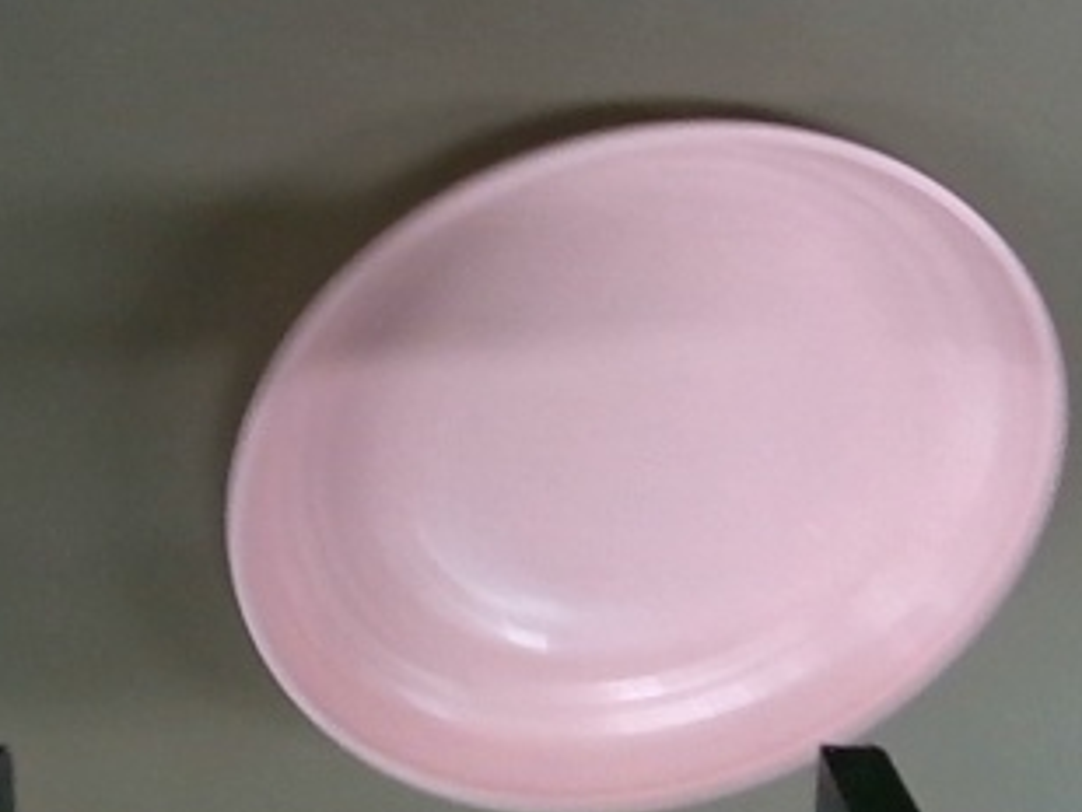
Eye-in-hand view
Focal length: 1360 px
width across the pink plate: 8 inches.
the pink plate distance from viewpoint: 13 inches.
